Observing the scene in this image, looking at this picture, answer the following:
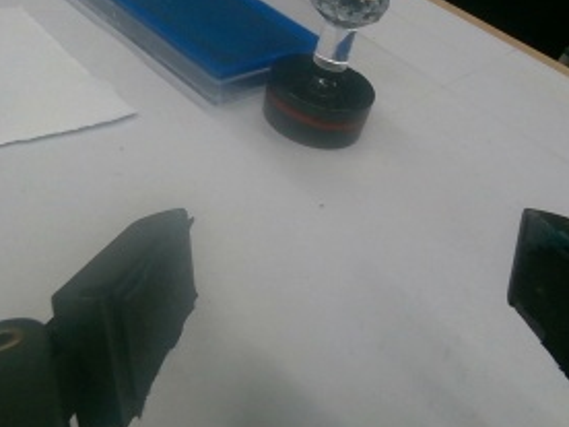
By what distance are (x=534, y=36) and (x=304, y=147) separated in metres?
1.695

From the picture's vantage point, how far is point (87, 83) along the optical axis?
0.213 metres

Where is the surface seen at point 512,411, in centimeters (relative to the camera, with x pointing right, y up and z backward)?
(7.4, -6.4, -13.8)

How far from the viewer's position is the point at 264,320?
0.143 meters

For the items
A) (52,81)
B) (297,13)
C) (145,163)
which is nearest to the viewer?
(145,163)

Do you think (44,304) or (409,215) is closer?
(44,304)

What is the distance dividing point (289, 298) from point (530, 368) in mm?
90

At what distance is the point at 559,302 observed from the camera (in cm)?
8.0

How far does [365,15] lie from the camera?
0.185 meters

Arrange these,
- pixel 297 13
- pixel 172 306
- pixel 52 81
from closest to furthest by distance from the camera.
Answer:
pixel 172 306, pixel 52 81, pixel 297 13

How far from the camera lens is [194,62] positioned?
0.222 metres

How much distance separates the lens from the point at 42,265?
14.1 cm

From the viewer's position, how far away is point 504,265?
18.6 centimetres

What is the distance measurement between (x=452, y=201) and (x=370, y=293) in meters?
0.079

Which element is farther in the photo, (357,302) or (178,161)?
(178,161)

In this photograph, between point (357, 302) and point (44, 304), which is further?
point (357, 302)

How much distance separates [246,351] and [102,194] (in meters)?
0.079

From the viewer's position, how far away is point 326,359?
13.8 cm

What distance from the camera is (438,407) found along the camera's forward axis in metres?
0.134

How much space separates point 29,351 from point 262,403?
79mm

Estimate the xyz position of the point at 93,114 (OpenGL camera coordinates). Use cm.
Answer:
(-8.1, 4.2, -19.8)

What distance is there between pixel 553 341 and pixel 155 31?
22.4 cm

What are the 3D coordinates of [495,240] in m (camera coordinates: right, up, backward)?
(0.096, -0.012, -0.197)
